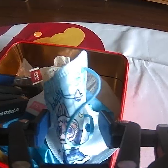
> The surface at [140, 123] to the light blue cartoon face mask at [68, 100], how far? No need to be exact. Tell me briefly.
Best guess: 6 inches.
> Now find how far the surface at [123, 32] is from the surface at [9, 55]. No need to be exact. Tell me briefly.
Around 10 inches, point to point.
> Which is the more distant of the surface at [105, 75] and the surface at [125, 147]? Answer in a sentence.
The surface at [105, 75], it's more distant.
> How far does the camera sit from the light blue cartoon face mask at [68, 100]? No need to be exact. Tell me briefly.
Looks like 5 inches.
